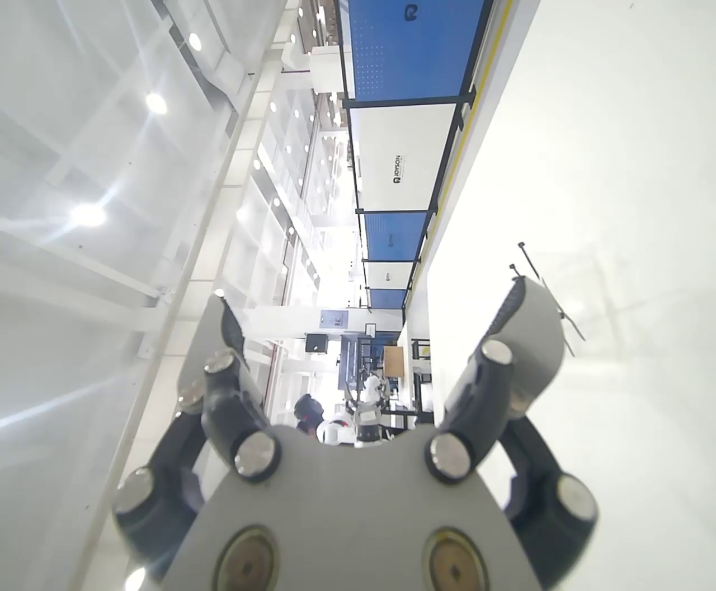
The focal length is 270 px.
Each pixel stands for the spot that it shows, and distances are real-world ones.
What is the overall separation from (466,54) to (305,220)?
15.153 feet

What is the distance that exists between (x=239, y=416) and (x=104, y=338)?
458.6 cm

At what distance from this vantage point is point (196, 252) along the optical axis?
13.567 feet

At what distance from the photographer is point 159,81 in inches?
118.42

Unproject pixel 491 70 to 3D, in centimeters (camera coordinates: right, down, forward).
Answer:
(90.8, -149.1, 177.4)

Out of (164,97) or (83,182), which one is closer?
(83,182)

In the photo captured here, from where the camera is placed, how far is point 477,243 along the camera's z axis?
463 millimetres

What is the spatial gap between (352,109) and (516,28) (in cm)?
128.3

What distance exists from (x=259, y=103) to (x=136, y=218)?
2857mm

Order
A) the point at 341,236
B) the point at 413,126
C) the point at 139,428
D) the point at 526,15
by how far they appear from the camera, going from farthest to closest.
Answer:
the point at 341,236, the point at 139,428, the point at 413,126, the point at 526,15

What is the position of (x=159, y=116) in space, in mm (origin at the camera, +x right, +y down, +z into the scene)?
(-2547, -2074, 3098)

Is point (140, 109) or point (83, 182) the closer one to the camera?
point (83, 182)

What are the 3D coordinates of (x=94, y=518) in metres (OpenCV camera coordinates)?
(-3.477, 3.041, 3.144)

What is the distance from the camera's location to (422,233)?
3.659 meters

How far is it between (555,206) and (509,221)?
0.092 m

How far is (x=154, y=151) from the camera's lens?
3.148m

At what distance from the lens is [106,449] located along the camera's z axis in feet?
10.848

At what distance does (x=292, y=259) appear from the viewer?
634.1 cm

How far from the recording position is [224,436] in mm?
65

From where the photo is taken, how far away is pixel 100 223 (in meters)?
2.764

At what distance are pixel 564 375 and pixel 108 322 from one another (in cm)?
461.0

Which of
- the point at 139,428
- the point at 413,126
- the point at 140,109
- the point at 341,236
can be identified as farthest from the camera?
the point at 341,236

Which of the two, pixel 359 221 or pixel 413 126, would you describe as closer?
pixel 413 126
